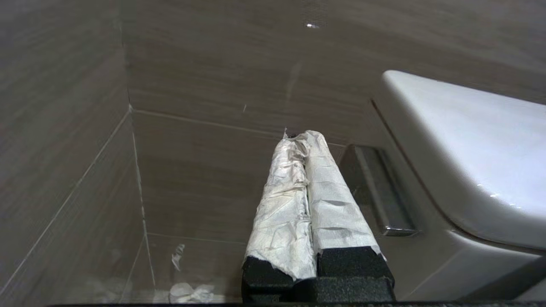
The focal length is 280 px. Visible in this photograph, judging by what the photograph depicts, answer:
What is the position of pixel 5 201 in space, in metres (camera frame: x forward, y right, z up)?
(0.194, -0.190, -0.032)

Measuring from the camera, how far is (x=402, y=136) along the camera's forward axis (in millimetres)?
228

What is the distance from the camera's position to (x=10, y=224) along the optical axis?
7.97 inches

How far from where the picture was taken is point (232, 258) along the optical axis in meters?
0.656

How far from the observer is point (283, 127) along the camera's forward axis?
43.2 cm

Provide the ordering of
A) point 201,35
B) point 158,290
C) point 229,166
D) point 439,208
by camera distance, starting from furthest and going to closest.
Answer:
point 158,290, point 229,166, point 201,35, point 439,208

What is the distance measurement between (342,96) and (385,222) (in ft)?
0.841

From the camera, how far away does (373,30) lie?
1.157 feet

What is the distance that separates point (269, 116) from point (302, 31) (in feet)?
0.419

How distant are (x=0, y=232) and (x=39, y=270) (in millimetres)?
77

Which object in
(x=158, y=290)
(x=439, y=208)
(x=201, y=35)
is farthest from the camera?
(x=158, y=290)

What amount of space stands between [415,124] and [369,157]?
4.4 centimetres

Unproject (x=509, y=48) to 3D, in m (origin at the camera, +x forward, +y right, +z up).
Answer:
(0.385, 0.330, 0.150)

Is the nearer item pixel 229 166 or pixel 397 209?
pixel 397 209

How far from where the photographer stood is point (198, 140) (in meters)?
0.436

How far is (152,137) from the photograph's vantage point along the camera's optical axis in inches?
16.74

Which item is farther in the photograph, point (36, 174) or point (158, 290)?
point (158, 290)

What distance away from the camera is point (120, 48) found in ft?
1.097

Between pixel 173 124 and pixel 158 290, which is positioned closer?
pixel 173 124

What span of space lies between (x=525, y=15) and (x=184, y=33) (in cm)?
43.6

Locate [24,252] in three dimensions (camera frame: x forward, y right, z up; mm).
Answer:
(224, -204, -79)

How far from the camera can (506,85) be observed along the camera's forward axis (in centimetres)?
42.3

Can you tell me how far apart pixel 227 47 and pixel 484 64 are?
36.7 cm
